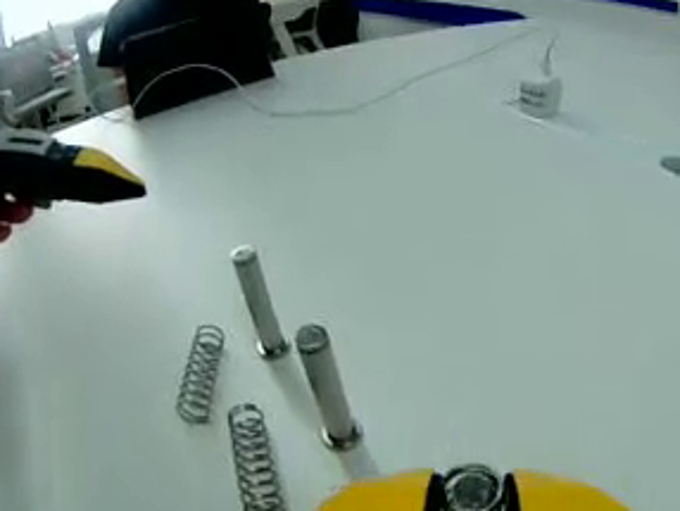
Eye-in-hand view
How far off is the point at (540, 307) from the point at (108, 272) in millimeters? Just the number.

291

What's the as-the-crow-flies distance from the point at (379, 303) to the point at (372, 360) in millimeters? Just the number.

42

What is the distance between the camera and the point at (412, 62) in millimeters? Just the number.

710

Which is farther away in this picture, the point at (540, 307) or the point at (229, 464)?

point at (540, 307)

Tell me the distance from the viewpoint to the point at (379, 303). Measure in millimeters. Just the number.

269

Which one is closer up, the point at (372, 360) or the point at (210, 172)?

point at (372, 360)

